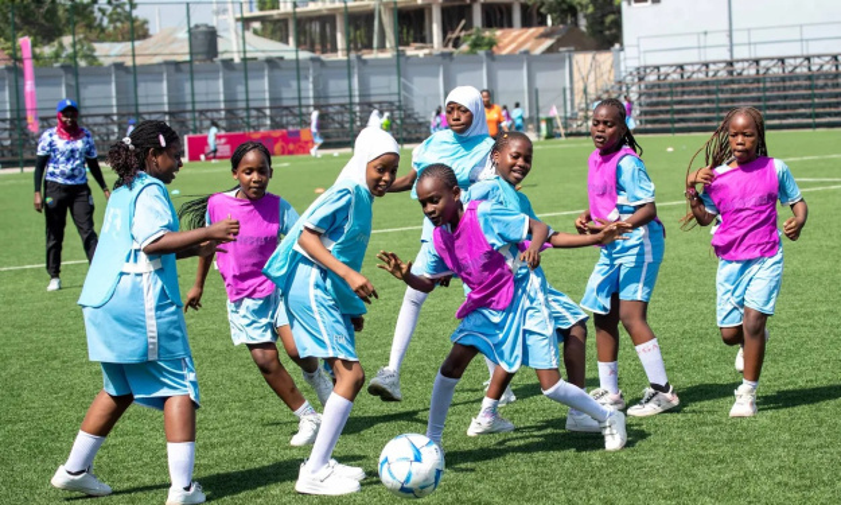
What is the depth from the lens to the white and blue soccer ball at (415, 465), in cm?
513.3
